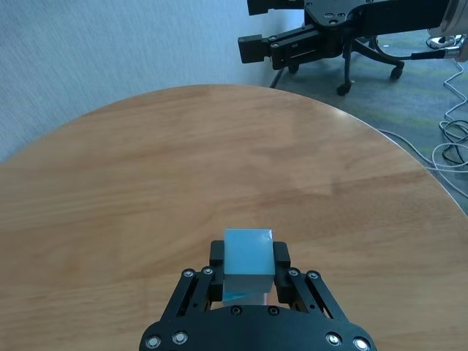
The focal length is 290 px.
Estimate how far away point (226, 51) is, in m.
0.986
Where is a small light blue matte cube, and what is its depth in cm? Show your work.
Pixel: (249, 259)
Opposite edges: (249, 229), (249, 292)
Apparent span = 292 − 229 = 63 px
Actual span ≈ 3.9 cm
Depth = focal length × actual span ÷ apparent span = 290 × 3.9 ÷ 63 = 18.0 cm
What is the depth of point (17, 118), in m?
0.405
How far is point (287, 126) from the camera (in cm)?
38.2
